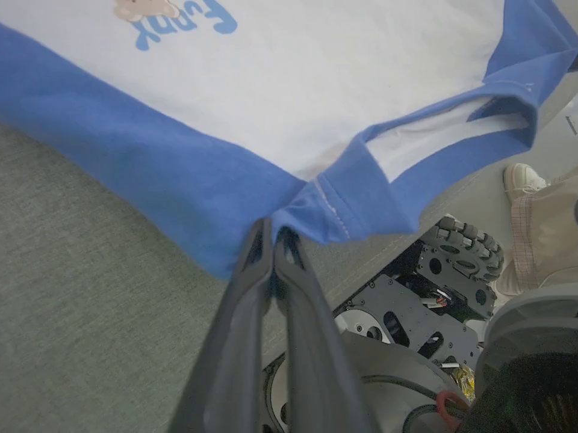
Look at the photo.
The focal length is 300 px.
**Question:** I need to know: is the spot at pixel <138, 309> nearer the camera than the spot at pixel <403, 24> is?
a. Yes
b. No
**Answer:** a. Yes

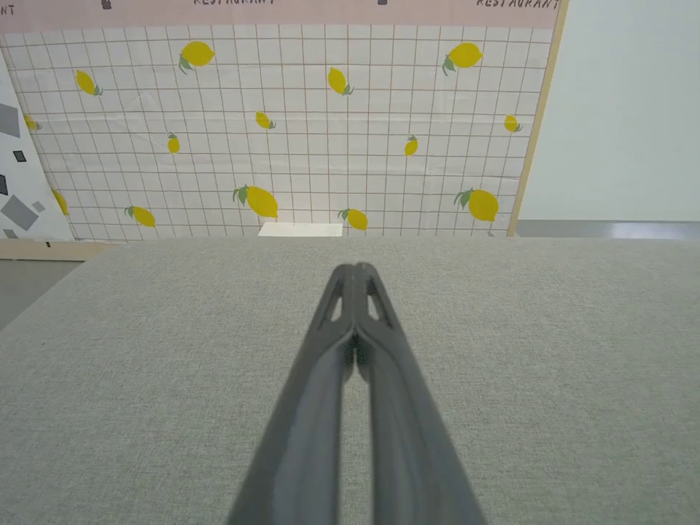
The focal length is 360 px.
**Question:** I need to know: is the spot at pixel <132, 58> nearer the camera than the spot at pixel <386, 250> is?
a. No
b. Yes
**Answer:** a. No

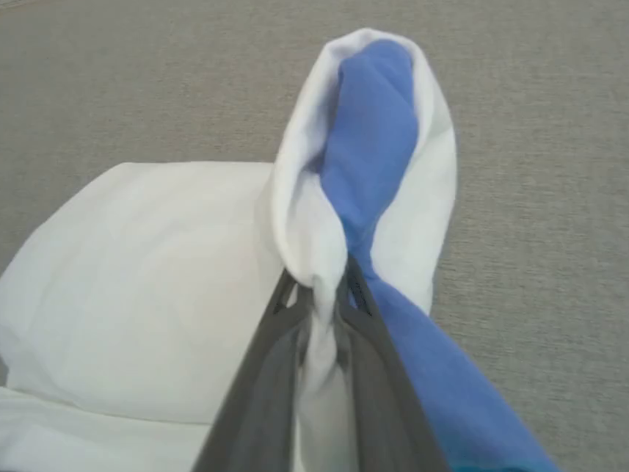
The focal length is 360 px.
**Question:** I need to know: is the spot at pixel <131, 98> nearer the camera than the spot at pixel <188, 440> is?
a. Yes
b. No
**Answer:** b. No

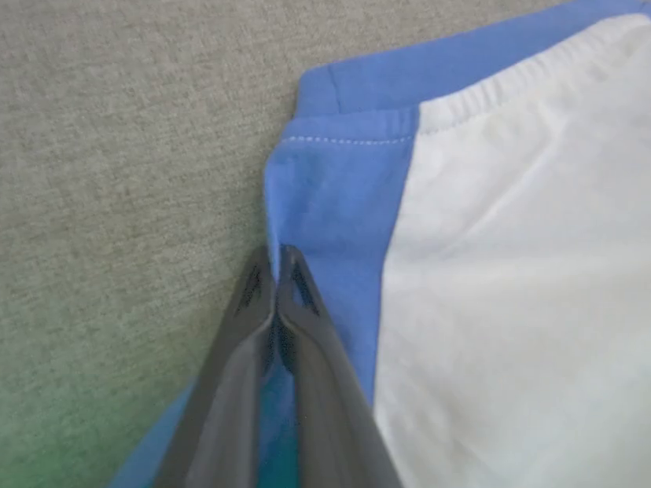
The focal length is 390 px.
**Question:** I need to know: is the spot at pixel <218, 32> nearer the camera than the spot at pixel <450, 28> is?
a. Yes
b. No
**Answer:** a. Yes

